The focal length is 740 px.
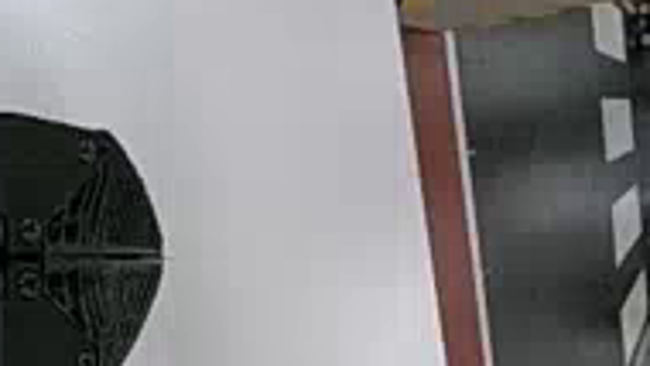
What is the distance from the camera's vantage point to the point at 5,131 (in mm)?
144

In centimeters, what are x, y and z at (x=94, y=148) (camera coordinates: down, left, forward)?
(-0.7, 4.9, 16.8)

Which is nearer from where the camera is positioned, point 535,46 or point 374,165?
point 374,165

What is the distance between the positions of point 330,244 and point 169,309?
0.126 m

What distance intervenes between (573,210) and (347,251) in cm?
470.7

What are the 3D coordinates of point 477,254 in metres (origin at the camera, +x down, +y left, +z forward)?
(0.305, -0.650, 3.086)

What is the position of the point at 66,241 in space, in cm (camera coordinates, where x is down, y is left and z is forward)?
(1.2, 5.3, 15.9)

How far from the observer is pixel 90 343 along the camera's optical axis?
16.8 cm

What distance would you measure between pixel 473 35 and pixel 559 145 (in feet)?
5.342

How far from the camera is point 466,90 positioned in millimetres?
3161

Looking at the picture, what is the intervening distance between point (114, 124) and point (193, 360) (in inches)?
3.72

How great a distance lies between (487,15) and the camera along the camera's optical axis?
8.356ft

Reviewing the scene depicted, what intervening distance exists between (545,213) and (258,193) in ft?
13.202

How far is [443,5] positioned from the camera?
2329mm

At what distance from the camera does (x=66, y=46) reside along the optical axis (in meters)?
0.260

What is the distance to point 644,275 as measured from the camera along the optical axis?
766.4 centimetres

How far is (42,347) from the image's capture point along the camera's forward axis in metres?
0.153

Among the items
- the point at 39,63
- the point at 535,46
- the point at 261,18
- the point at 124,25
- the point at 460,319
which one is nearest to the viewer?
the point at 39,63

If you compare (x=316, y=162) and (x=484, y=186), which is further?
(x=484, y=186)

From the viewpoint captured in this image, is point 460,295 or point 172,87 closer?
point 172,87

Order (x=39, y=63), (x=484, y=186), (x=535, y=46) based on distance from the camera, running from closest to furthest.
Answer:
(x=39, y=63) < (x=484, y=186) < (x=535, y=46)

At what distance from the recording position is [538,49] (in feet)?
14.371

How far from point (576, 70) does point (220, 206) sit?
537.8cm
